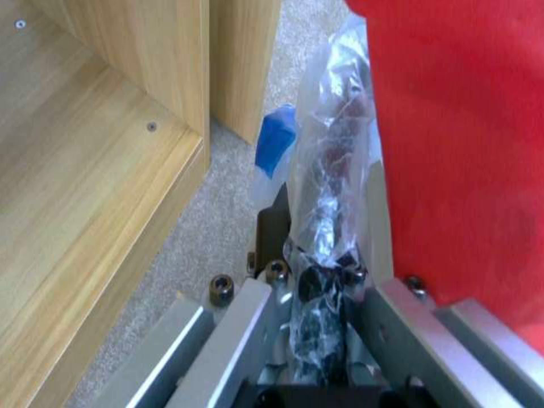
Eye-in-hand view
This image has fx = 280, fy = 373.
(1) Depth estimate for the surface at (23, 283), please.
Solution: about 315 mm
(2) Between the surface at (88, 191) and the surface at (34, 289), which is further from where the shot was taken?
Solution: the surface at (88, 191)
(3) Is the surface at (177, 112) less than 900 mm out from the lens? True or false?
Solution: true
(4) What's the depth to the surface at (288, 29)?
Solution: about 777 mm
